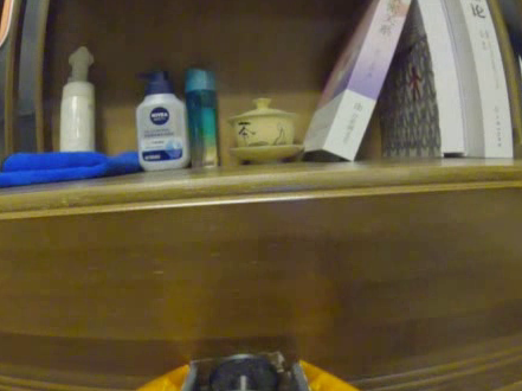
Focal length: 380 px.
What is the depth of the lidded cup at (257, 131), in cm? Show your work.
True size: about 7.0 cm
Opposite edges: (233, 133), (296, 129)
Size in pixels = sqrt((296 - 233)^2 + (133 - 129)^2) = 63 px
Depth = focal length * true size / size in pixels = 380 * 7.0 / 63 = 42.2 cm
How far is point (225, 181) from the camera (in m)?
0.140
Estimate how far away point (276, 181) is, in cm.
14.0
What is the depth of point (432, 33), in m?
0.306
